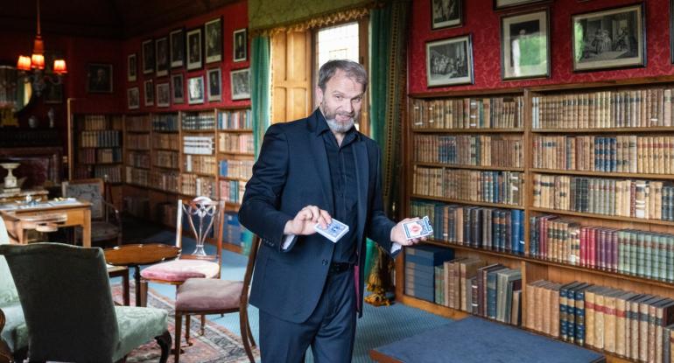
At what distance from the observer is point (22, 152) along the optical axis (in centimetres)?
1045

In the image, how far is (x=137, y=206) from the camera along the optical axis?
11273 mm

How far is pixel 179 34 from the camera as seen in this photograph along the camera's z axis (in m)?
9.73

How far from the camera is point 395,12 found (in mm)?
5762

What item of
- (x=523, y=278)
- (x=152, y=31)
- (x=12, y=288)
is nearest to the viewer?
(x=12, y=288)

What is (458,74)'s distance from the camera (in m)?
5.42

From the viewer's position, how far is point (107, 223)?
802 cm

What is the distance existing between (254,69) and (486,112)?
11.9 ft

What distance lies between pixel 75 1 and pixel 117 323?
9588 mm

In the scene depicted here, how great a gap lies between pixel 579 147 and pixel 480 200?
996 mm

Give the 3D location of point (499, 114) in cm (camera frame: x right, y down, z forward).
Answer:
(132, -55, 504)

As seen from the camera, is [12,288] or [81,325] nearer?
[81,325]

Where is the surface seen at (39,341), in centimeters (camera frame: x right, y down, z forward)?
(-154, 83, 322)

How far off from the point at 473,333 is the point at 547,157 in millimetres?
2142

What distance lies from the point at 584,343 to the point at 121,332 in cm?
311

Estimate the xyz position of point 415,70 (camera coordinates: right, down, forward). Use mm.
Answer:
(733, -1040, 5812)

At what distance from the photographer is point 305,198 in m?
2.26

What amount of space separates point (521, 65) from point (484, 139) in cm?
67

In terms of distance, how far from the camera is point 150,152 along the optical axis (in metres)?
10.9

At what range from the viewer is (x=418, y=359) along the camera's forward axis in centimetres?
267

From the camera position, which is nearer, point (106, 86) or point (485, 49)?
point (485, 49)

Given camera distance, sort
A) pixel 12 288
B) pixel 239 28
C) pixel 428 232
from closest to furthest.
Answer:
pixel 428 232, pixel 12 288, pixel 239 28

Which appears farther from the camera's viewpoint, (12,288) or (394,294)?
(394,294)
